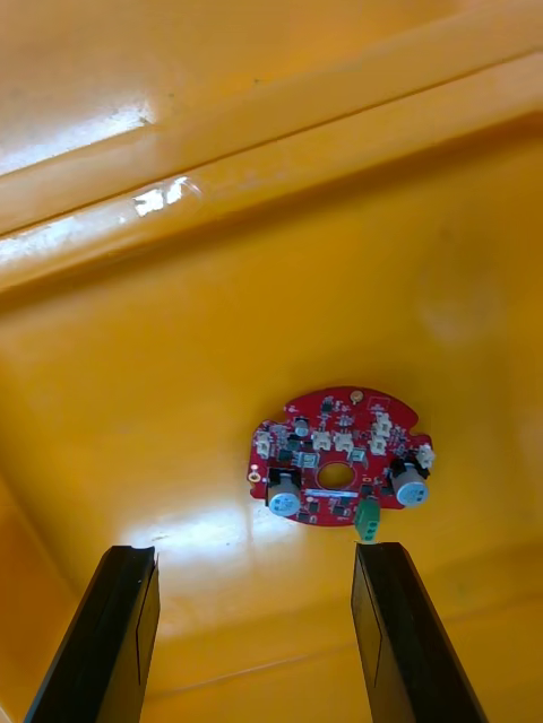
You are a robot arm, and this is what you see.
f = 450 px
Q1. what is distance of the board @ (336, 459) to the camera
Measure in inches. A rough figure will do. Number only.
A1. 9

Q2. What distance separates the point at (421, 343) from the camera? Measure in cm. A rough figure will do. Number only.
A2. 22

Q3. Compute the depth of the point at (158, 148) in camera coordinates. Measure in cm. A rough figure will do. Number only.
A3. 13

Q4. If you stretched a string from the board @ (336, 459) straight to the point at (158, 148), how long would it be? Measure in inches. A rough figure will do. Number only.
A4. 6

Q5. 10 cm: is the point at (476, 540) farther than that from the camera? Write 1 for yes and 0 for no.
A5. 1

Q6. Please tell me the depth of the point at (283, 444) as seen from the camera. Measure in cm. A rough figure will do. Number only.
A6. 22

